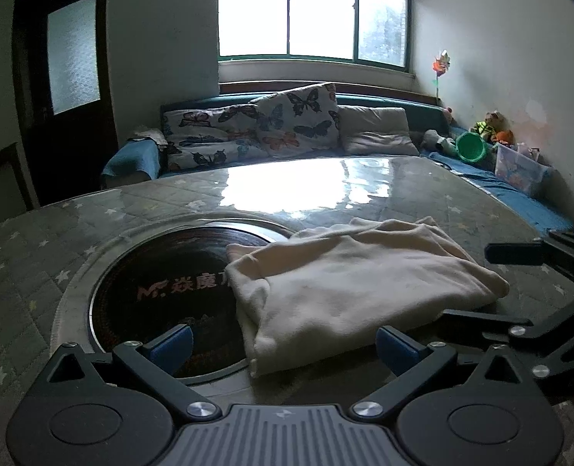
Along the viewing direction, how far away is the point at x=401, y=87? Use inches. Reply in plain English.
Along the camera's viewing axis, the point at x=401, y=87 is 107.7 in out.

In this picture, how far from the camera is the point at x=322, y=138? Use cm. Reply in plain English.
Seen from the camera, the point at x=322, y=138 lies at a depth of 189.3 cm.

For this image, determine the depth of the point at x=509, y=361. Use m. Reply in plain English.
The camera is separated from the point at x=509, y=361 by 0.064 m.

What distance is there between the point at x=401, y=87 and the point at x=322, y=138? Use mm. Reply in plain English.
In the real scene, the point at x=401, y=87 and the point at x=322, y=138 are separated by 1677 mm, point to point.

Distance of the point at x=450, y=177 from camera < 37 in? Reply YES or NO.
YES

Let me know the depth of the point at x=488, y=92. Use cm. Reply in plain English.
The distance from the camera to the point at x=488, y=92 is 179.3 cm.

